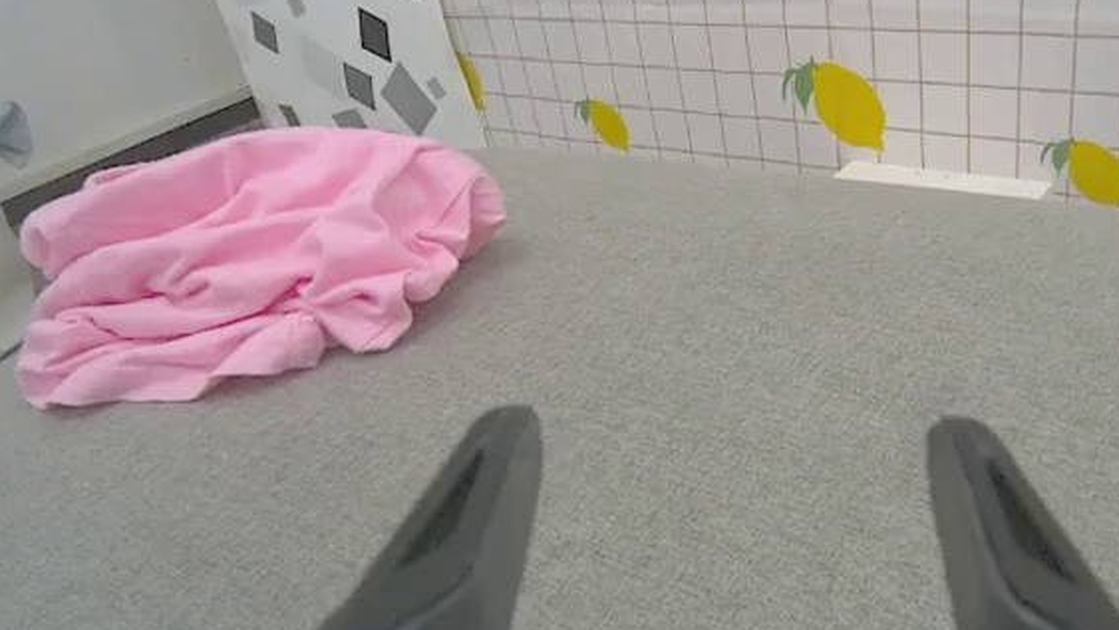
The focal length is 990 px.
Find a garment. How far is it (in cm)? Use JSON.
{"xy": [251, 251], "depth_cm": 38.1}
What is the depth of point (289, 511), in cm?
31.0
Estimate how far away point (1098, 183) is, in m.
0.888
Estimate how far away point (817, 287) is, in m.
0.371
